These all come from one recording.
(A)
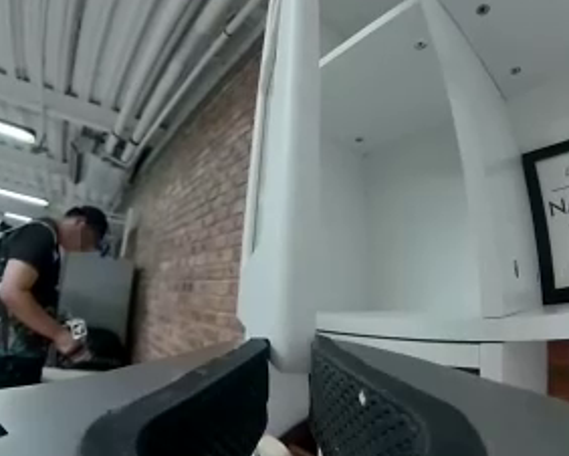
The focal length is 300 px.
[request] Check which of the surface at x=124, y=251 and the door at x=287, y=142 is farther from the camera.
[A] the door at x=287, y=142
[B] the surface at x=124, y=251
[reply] B
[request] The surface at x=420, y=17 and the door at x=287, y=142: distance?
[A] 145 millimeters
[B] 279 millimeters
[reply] B
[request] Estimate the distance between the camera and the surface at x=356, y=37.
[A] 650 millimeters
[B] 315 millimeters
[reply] B
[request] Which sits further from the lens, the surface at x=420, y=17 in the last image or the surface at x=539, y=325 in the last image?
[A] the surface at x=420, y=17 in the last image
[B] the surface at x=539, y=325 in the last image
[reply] A
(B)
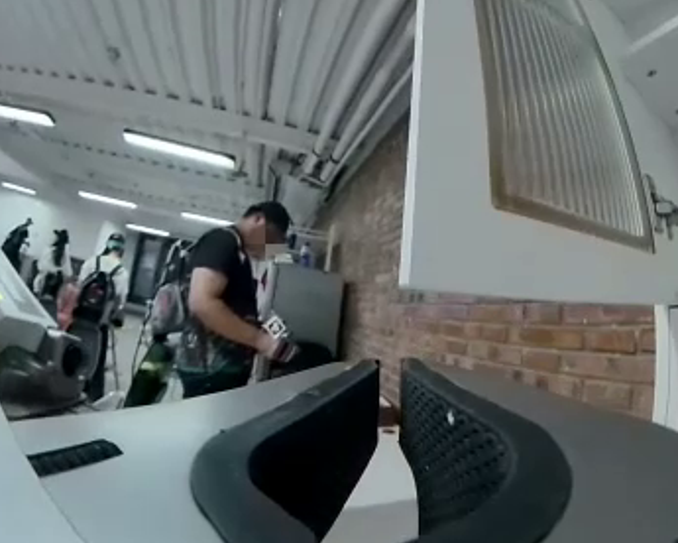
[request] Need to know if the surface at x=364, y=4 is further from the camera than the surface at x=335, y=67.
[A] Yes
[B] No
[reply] B
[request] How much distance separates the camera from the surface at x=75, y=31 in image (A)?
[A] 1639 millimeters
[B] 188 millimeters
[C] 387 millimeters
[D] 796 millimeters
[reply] A
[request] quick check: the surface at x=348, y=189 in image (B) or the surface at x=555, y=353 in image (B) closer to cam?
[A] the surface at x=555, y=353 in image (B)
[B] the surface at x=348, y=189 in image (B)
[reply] A
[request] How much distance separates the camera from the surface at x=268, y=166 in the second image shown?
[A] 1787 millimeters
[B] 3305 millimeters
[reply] B
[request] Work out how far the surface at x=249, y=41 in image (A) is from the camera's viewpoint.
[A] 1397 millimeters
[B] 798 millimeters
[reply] A
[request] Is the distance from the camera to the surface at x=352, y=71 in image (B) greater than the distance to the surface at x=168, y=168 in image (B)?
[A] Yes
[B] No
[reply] B
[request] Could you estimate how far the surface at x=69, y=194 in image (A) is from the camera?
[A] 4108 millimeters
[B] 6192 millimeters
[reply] A
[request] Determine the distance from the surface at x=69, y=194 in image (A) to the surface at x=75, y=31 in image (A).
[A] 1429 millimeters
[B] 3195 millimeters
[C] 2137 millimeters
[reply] B
